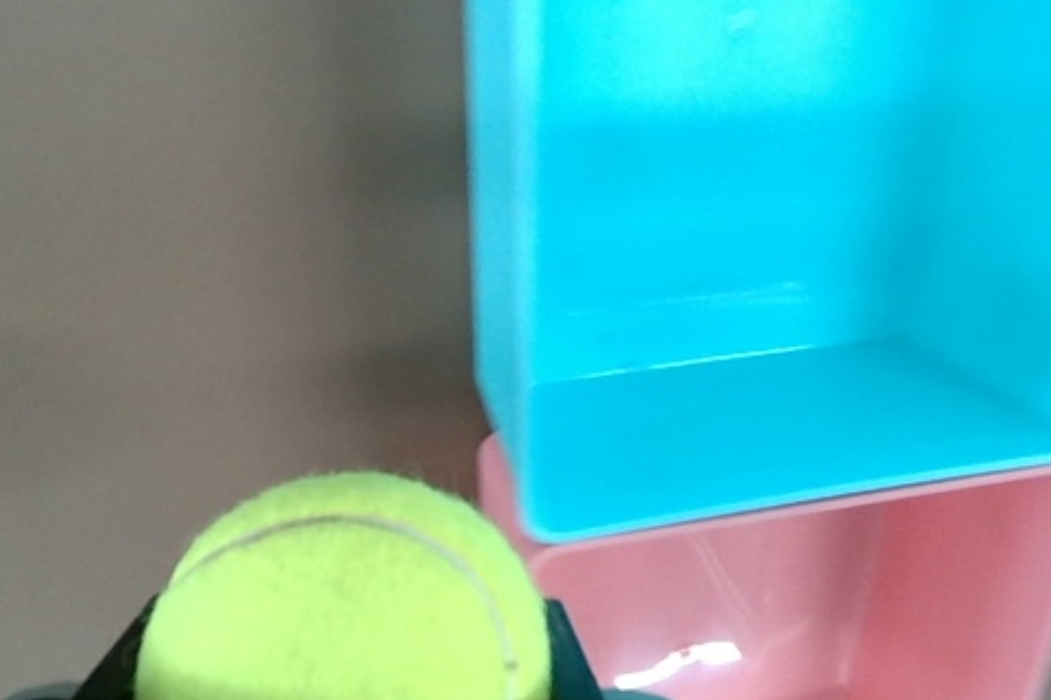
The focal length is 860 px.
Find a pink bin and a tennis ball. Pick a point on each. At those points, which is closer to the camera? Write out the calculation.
Pink bin: at (890, 621), depth ≈ 45.7 cm
Tennis ball: at (341, 687), depth ≈ 11.3 cm
Depths: 11.3 < 45.7
Closer: tennis ball
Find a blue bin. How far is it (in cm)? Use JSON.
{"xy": [793, 38], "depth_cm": 34.5}
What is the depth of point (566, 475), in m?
0.317
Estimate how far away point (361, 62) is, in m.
0.316
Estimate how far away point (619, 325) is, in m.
0.380
